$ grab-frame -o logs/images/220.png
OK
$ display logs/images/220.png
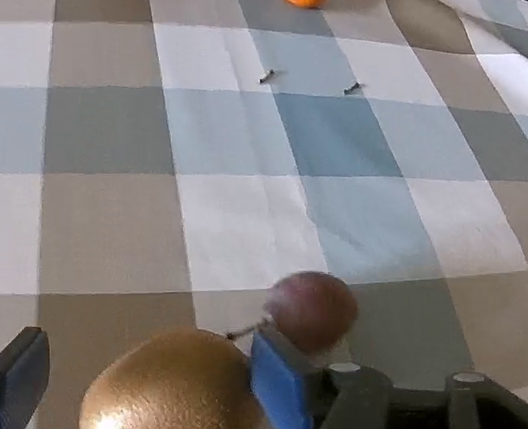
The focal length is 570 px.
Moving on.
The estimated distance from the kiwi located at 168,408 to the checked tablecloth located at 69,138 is 0.173 metres.
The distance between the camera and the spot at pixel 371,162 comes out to 0.319 metres.
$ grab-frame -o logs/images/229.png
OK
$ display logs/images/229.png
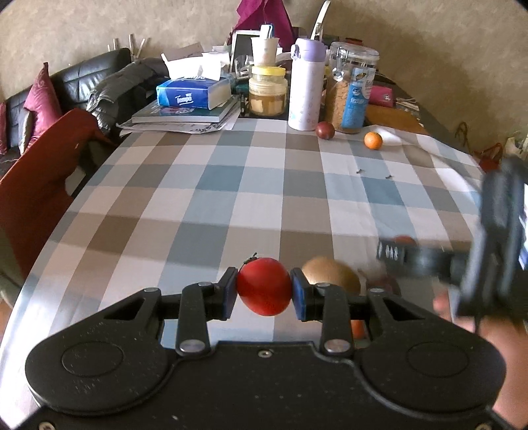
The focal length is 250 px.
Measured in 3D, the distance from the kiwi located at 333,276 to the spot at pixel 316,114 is 0.379 metres.
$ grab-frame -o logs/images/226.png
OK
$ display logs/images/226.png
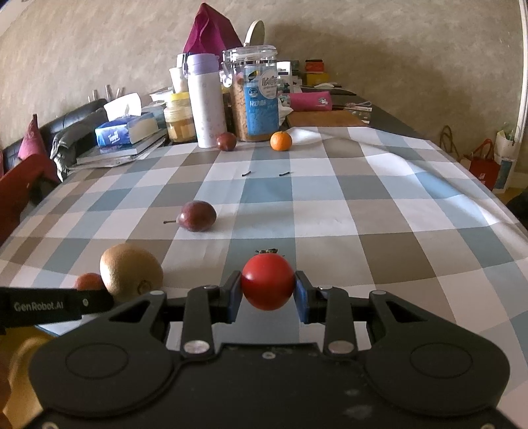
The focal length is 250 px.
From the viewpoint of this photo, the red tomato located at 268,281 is 0.124 metres away.
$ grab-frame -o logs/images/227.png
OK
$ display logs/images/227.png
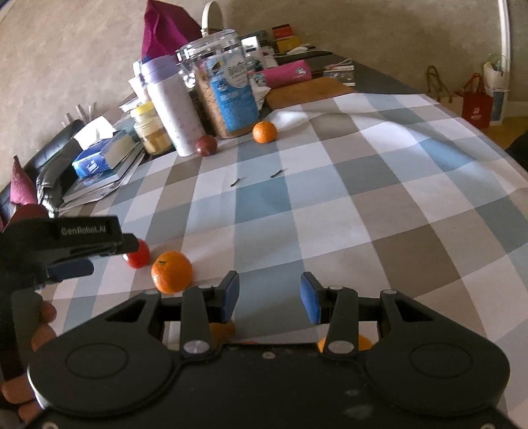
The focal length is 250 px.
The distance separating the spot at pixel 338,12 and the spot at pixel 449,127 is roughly 1.343 metres.
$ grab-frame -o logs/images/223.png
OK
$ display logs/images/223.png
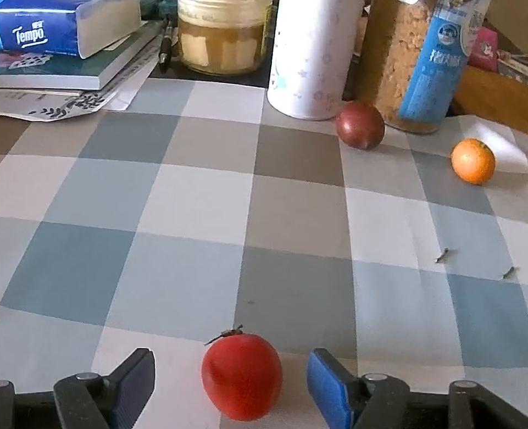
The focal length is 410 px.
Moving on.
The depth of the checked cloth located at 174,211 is 0.252 metres.
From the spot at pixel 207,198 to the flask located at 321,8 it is 0.165 metres.
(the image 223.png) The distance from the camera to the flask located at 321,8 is 0.278 metres.
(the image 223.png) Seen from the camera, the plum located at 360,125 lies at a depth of 0.304 metres.
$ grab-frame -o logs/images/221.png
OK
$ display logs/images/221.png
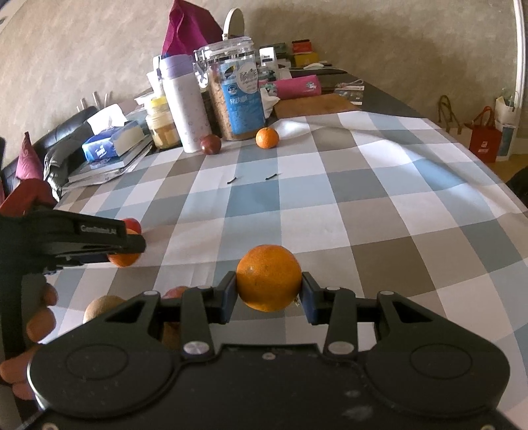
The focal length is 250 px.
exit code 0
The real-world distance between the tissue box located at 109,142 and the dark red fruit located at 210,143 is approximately 0.288 metres.
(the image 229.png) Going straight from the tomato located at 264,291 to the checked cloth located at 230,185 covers 0.256 metres.
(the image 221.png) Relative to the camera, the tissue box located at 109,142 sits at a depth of 0.474 metres.
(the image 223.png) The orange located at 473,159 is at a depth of 0.303 metres.
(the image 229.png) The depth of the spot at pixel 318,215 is 0.327 metres.
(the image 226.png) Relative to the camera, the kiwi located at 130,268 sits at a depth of 0.165 metres.
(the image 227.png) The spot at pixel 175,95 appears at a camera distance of 0.362 metres.
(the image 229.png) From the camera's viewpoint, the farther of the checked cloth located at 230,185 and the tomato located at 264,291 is the checked cloth.
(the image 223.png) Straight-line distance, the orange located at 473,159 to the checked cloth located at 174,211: 0.236 metres.
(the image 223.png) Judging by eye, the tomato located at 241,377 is 0.154 metres from the camera.
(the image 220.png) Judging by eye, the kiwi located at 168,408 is 0.146 metres from the camera.
